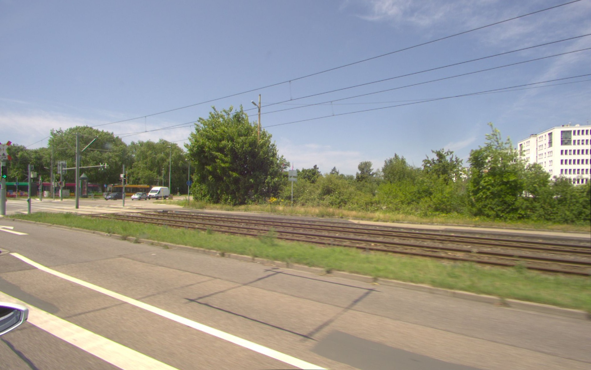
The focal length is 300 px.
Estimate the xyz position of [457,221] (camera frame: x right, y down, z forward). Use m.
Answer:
(9.95, 1.83, 18.57)

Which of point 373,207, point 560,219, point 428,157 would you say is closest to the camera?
point 560,219

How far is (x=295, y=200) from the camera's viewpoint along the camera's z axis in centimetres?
2804

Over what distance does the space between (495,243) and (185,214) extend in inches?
795

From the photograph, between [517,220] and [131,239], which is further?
[517,220]

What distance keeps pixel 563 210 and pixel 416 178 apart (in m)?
8.80

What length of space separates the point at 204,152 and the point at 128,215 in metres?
12.7

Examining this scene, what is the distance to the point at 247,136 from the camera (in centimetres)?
3015

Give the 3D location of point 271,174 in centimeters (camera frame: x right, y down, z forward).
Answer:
(-243, -155, 3031)

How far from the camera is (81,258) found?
23.3 ft

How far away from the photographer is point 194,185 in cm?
3636

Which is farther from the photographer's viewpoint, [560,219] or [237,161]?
[237,161]

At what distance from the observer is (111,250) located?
8.16 meters

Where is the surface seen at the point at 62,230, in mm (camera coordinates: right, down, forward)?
(-9108, 1508, 11820)

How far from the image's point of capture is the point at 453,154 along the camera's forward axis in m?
38.2

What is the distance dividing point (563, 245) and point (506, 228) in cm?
688

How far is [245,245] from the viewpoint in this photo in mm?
8294

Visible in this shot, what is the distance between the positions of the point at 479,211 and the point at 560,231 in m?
4.46

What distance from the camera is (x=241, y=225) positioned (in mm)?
16506

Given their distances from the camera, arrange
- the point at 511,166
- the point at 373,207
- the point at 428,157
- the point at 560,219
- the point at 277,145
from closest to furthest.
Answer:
1. the point at 560,219
2. the point at 511,166
3. the point at 373,207
4. the point at 277,145
5. the point at 428,157

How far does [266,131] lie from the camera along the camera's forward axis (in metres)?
33.4

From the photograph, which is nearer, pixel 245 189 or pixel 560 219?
pixel 560 219

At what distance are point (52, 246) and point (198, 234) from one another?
402 centimetres
